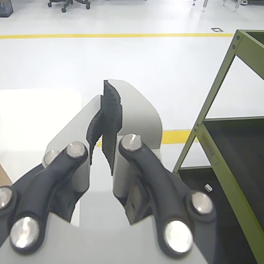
the surface at 200,222 observed depth = 7.4 centimeters
the surface at 42,194 depth value = 6.8 centimeters
the surface at 203,39 depth estimate = 230.3 centimeters
closest between the surface at 221,238 and the surface at 228,74 = The surface at 221,238
the surface at 221,165 depth estimate = 63.3 centimeters
the surface at 112,58 camera depth = 183.2 centimeters
straight-line distance the surface at 203,39 to the surface at 228,74 = 72.1 centimeters
